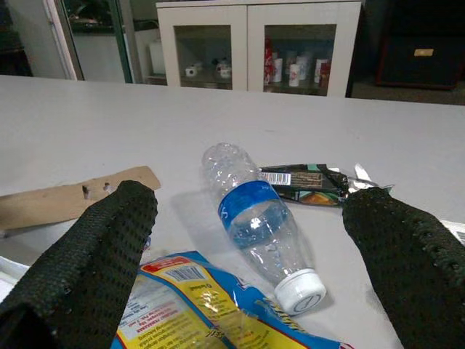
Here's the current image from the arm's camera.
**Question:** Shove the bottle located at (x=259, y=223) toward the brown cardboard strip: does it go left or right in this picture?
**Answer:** left

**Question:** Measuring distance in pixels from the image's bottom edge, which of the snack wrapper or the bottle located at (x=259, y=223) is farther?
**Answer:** the bottle

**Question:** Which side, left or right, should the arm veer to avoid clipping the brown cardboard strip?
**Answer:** right

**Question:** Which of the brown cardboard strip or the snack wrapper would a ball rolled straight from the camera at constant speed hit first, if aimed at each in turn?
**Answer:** the snack wrapper

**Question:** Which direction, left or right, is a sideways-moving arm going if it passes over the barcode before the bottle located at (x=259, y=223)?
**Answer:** right

